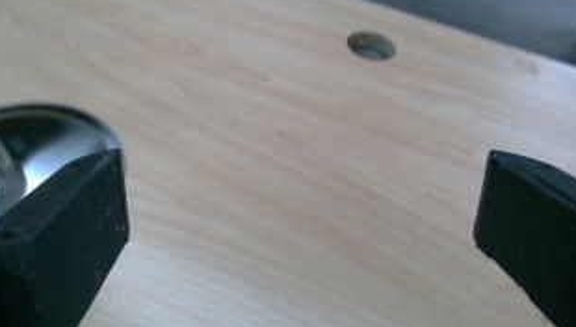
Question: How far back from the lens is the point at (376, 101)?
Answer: 34.7 centimeters.

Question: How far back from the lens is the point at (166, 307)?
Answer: 22.0 centimeters.

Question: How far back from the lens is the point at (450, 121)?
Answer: 34.3 centimeters.

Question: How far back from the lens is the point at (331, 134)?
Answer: 31.7 centimeters.

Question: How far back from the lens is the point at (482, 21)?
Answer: 164.0 centimeters.

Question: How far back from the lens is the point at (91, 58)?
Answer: 34.1 centimeters.

